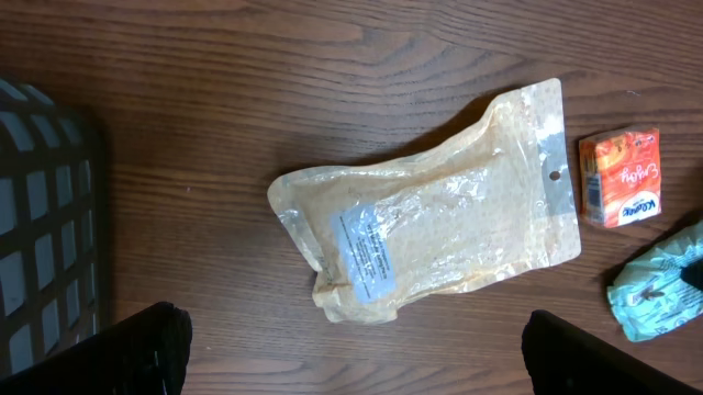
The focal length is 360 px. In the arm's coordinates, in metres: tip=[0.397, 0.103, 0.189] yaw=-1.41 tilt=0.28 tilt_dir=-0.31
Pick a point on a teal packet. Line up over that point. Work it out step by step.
Teal packet: pixel (655, 302)
Going straight down, the gripper lands at: (322, 197)
Error right in the picture ≈ 0.302 m
Error up in the picture ≈ -0.105 m
Picture right, in the arm's axes = (cos(yaw), sin(yaw)) = (cos(-1.41), sin(-1.41)) = (0.160, -0.987)
Picture up, in the arm's axes = (-sin(yaw), cos(yaw)) = (0.987, 0.160)
Move = error right × picture right + error up × picture up = 0.302 × (0.160, -0.987) + (-0.105) × (0.987, 0.160) = (-0.055, -0.315) m
New position = tip + move = (0.397, 0.103) + (-0.055, -0.315) = (0.342, -0.212) m
Distance to move = √((-0.055)² + (-0.315)²) = 0.320 m
Lined up before moving (within 0.02 m)? 0.320 ≥ 0.02, so no
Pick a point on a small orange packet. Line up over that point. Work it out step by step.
Small orange packet: pixel (621, 169)
Going straight down, the gripper lands at: (322, 197)
Error right in the picture ≈ 0.238 m
Error up in the picture ≈ 0.018 m
Picture right, in the arm's axes = (cos(yaw), sin(yaw)) = (cos(-1.41), sin(-1.41)) = (0.160, -0.987)
Picture up, in the arm's axes = (-sin(yaw), cos(yaw)) = (0.987, 0.160)
Move = error right × picture right + error up × picture up = 0.238 × (0.160, -0.987) + 0.018 × (0.987, 0.160) = (0.056, -0.232) m
New position = tip + move = (0.397, 0.103) + (0.056, -0.232) = (0.453, -0.129) m
Distance to move = √(0.056² + (-0.232)²) = 0.239 m
Lined up before moving (within 0.02 m)? 0.239 ≥ 0.02, so no
